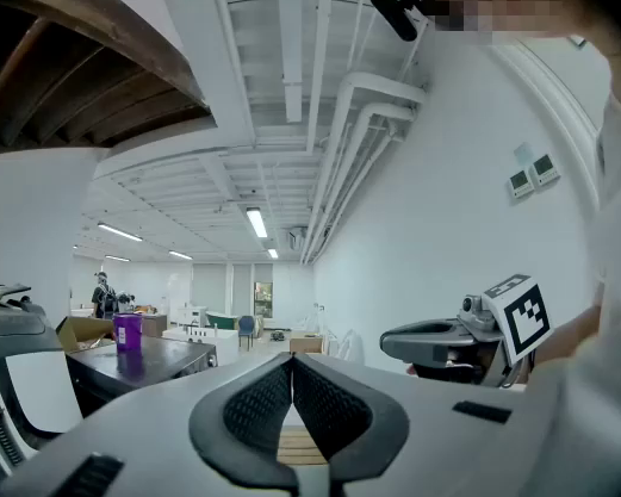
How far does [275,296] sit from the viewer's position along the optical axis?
15.858 ft

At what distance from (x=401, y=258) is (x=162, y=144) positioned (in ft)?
7.22

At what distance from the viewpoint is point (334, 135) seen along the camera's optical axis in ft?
3.88

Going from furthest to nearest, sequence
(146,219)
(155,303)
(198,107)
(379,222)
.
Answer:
(155,303)
(146,219)
(379,222)
(198,107)

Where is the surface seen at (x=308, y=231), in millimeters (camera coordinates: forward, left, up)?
(3252, 41, 305)

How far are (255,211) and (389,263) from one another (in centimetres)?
177.6

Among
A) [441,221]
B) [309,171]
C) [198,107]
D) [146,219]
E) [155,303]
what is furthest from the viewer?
[155,303]

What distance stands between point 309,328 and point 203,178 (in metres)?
4.36

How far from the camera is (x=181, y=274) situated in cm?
448.8

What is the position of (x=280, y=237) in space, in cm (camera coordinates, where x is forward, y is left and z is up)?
(430.4, 72.2, 26.6)

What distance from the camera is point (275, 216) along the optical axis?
338.1cm

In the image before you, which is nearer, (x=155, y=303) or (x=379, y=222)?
(x=379, y=222)

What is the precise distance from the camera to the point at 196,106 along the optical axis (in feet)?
3.39

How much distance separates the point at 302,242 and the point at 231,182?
86.44 inches

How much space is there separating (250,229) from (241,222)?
0.32 metres

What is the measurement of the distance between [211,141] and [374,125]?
1.31m

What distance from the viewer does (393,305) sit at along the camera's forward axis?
1.42 metres

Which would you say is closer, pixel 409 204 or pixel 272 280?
pixel 409 204

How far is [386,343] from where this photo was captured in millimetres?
187

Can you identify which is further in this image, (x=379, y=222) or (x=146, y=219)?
(x=146, y=219)

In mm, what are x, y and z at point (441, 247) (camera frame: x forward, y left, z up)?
(929, -757, 16)

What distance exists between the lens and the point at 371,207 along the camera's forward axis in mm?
1912

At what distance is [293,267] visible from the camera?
5.11 meters
